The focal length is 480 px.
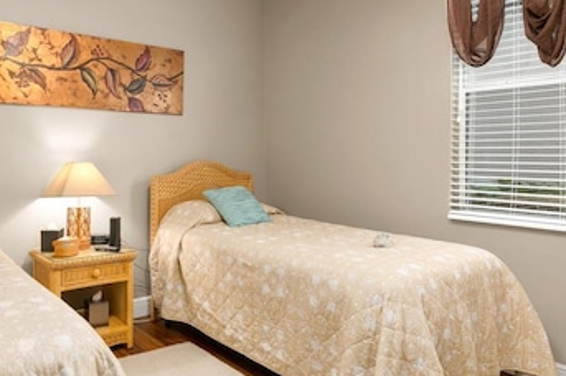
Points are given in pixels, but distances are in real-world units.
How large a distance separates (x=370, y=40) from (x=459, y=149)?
3.19 ft

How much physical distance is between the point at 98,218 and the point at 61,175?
463 millimetres

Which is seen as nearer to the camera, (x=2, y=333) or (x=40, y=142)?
(x=2, y=333)

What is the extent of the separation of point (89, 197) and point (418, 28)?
7.98 feet

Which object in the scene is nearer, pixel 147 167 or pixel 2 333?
pixel 2 333

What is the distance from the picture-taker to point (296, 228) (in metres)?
3.25

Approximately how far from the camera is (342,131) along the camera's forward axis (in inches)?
147

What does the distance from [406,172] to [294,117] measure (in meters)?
1.07

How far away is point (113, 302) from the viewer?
10.1 ft

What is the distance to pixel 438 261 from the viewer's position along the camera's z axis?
2.40m

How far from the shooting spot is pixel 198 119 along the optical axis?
3.78 meters

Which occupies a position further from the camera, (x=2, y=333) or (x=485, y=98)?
(x=485, y=98)

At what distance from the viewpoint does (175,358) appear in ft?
9.19

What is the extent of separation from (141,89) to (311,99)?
1370 mm

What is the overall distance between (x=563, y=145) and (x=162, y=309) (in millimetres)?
2490

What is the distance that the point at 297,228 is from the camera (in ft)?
10.7

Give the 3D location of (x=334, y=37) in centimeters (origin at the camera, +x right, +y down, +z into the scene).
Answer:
(37, -116, 373)

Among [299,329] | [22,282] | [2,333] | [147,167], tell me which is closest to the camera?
[2,333]

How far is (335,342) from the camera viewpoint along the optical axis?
2248 millimetres

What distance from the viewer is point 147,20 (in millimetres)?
3386

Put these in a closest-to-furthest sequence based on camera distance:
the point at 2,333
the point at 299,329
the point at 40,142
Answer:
1. the point at 2,333
2. the point at 299,329
3. the point at 40,142

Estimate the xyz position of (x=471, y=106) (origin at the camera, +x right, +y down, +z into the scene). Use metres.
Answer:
(1.11, -0.51, 3.17)

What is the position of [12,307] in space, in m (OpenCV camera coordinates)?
(-0.88, 0.39, 1.47)
